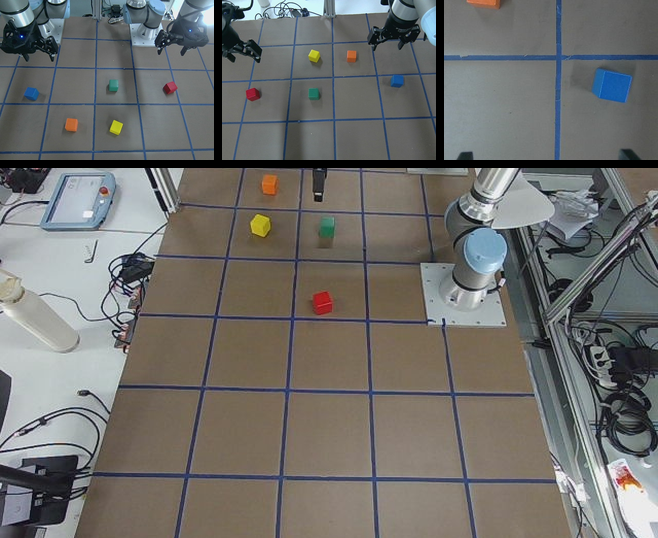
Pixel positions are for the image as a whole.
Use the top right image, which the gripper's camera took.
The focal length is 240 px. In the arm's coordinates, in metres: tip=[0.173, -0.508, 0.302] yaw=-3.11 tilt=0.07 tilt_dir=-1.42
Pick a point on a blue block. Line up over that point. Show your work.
Blue block: pixel (612, 85)
Spot straight below the gripper: (535, 93)
Error right in the picture ≈ 0.133 m
Error up in the picture ≈ 0.017 m
Picture right, in the arm's axes = (cos(yaw), sin(yaw)) = (cos(-3.11), sin(-3.11)) = (-1.000, -0.032)
Picture up, in the arm's axes = (-sin(yaw), cos(yaw)) = (0.032, -1.000)
Move = error right × picture right + error up × picture up = 0.133 × (-1.000, -0.032) + 0.017 × (0.032, -1.000) = (-0.132, -0.021) m
Goal = tip + move = (0.173, -0.508) + (-0.132, -0.021) = (0.041, -0.529) m
Length of the move = √((-0.132)² + (-0.021)²) = 0.134 m
Lined up before the move (within 0.02 m)? 0.134 ≥ 0.02, so no
